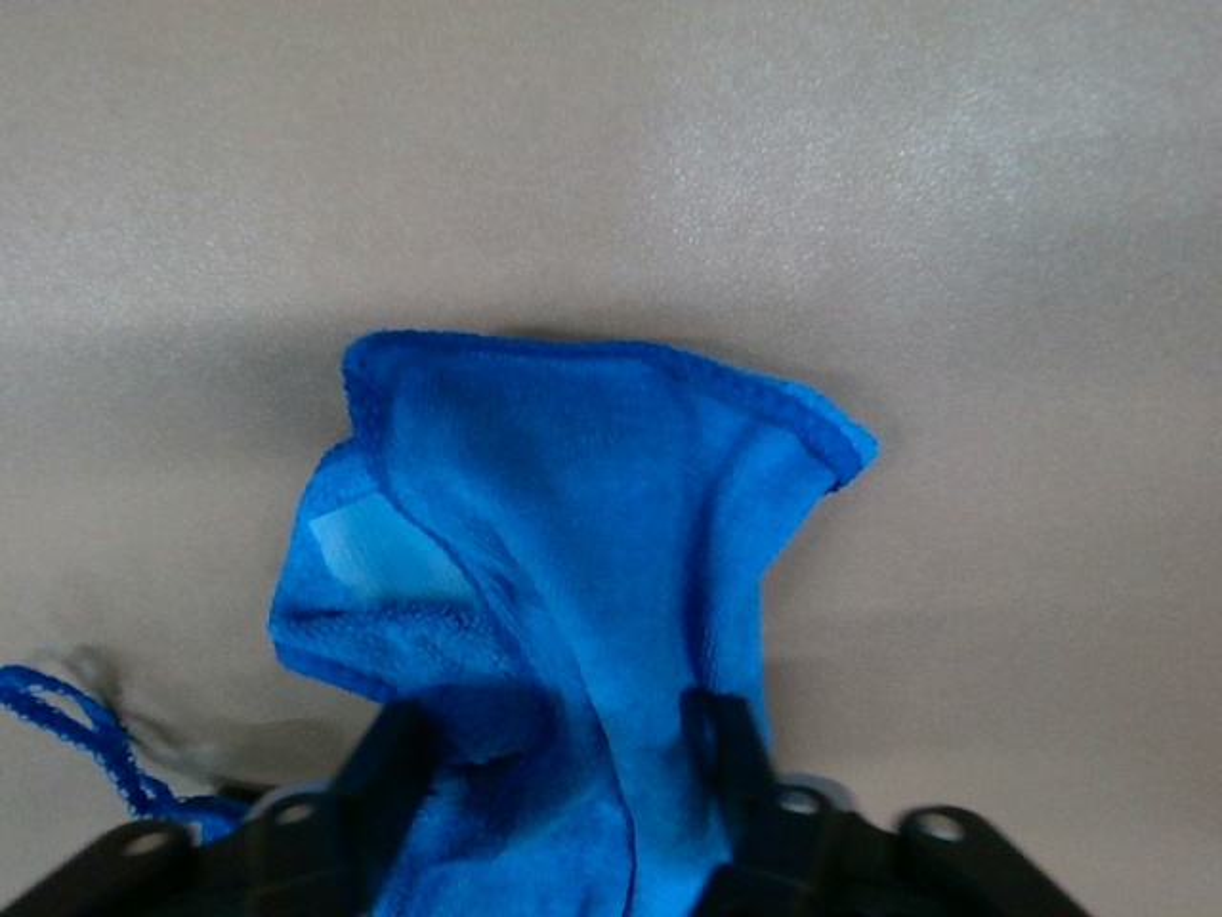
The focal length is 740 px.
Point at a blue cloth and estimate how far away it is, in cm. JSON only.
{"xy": [537, 539], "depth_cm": 13.0}
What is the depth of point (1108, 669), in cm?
15.8
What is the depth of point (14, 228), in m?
0.148
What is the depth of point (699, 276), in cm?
14.3
